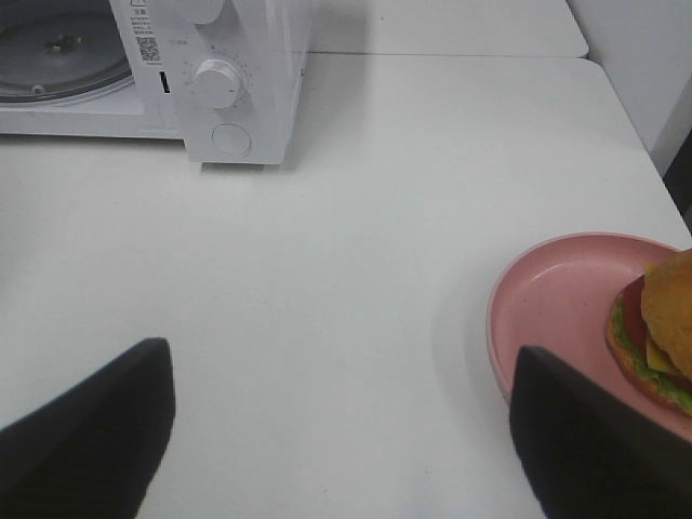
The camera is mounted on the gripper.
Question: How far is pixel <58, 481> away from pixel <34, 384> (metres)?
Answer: 0.373 metres

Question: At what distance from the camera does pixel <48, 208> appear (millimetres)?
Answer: 506 millimetres

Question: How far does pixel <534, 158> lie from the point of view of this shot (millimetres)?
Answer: 537 millimetres

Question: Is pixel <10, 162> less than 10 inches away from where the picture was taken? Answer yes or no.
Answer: no

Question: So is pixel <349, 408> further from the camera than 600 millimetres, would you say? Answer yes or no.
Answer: no

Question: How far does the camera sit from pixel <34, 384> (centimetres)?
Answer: 38.8 centimetres

